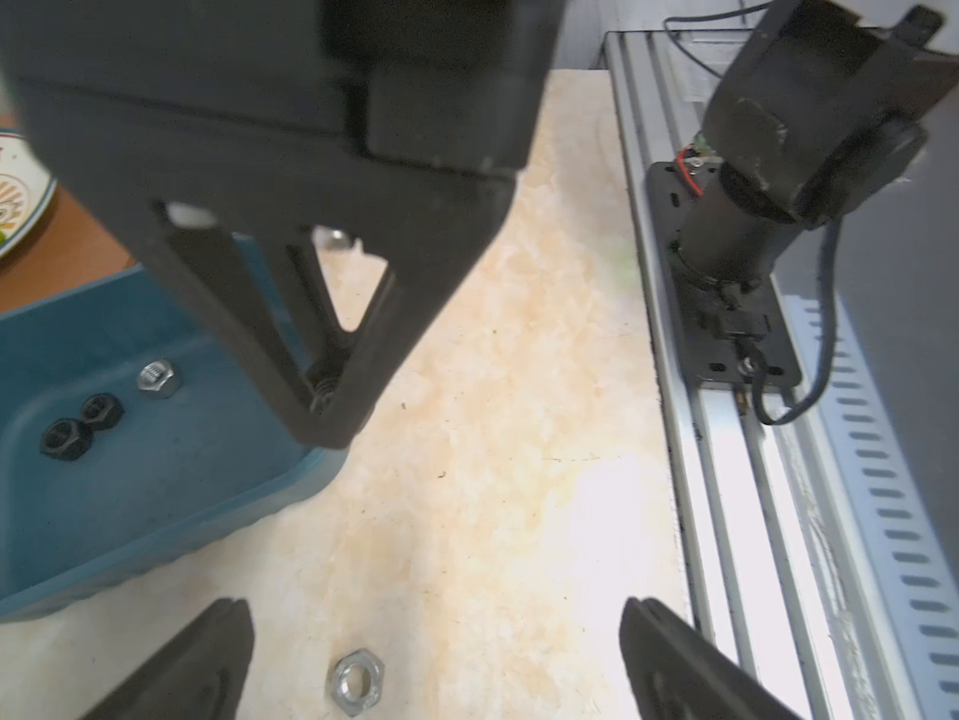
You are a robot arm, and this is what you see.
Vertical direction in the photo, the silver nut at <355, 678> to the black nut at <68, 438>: up.
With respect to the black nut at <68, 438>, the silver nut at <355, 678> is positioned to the right in the frame.
